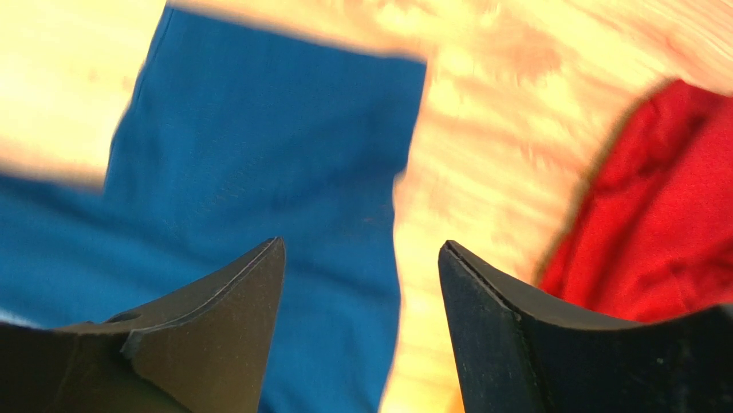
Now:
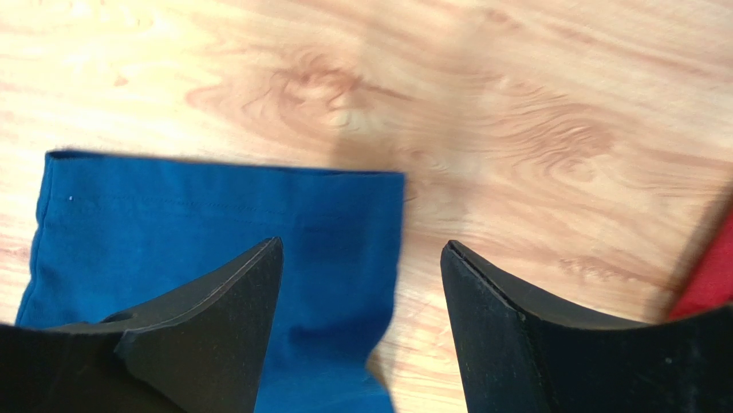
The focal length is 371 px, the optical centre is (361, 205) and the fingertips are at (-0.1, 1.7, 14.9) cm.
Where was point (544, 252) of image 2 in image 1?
[510, 139]
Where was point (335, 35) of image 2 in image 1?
out of view
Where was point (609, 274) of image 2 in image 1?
[552, 164]
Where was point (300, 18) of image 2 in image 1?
out of view
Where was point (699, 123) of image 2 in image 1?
[614, 63]
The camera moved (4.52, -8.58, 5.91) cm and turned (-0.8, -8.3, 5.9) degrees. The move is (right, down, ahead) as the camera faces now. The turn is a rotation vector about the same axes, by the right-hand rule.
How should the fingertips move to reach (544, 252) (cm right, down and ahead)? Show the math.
Same point in image 1: (510, 139)
Lens distortion: small
Corrected for the turn = (510, 139) rotated by (0.8, 8.3, -5.9) degrees = (569, 110)
Disparity in y = 110 - 252 = -142 px
Pixels from centre = 110 - 205 = -95 px
Depth = (focal length * move down - pixels from centre * move ahead) / disparity = (371 * (-8.58) - (-95) * 5.91) / (-142) = (-3183.18 - (-561.45)) / (-142) = -2621.73 / (-142) = 18.5 cm
Right of the camera = (x - centre x) * depth / focal length = (544 - 361) * 18.5 / 371 = 9.1 cm
Down from the camera = (y - centre y) * depth / focal length = (252 - 205) * 18.5 / 371 = 2.3 cm
Offset = (right, down, depth) - fingertips = (9.1, 2.3, 18.5) - (-0.1, 1.7, 14.9) = (9.2, 0.6, 3.6) cm
Between the fingers? no
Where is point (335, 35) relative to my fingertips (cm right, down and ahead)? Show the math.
Same point in image 1: out of view, so can't triangulate
Estimated depth ~ 15.7 cm
Right of the camera = (x - centre x) * depth / focal length = (335 - 361) * 15.7 / 371 = -1.1 cm
Down from the camera = (y - centre y) * depth / focal length = (35 - 205) * 15.7 / 371 = -7.2 cm
Offset = (right, down, depth) - fingertips = (-1.1, -7.2, 15.7) - (-0.1, 1.7, 14.9) = (-1.0, -8.9, 0.8) cm
Between the fingers? no
